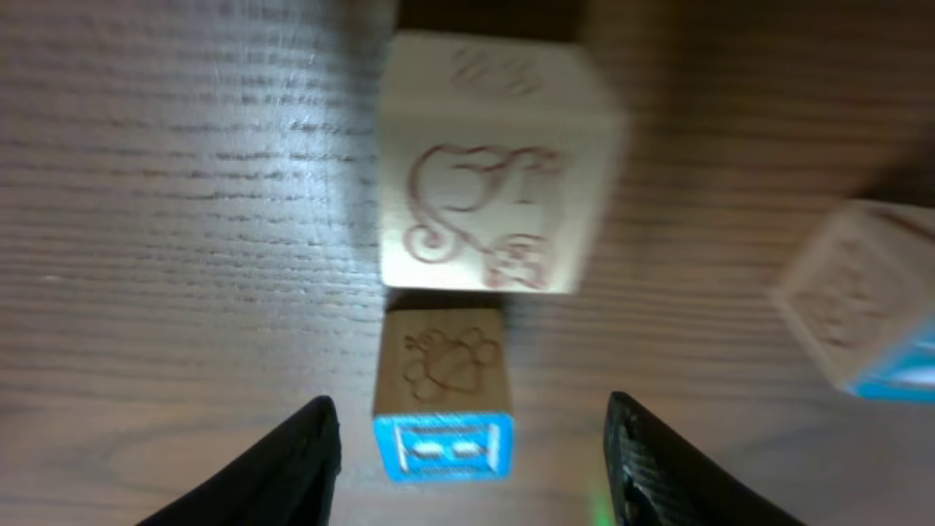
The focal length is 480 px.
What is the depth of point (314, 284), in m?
0.113
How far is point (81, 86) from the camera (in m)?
0.081
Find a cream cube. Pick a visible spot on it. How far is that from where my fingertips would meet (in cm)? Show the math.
Where the fingertips would meet: pixel (462, 435), depth ≈ 9.5 cm
Cream cube: pixel (855, 291), depth ≈ 9.7 cm
Forward = object depth - fingertip depth = 9.7 - 9.5 = 0.2 cm
Right of the fingertips ≈ 8.1 cm
Down from the fingertips ≈ -2.9 cm
Total distance = √(forward² + right² + down²) = √(0.2² + 8.1² + (-2.9)²) = 8.6 cm
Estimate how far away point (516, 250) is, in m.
0.069
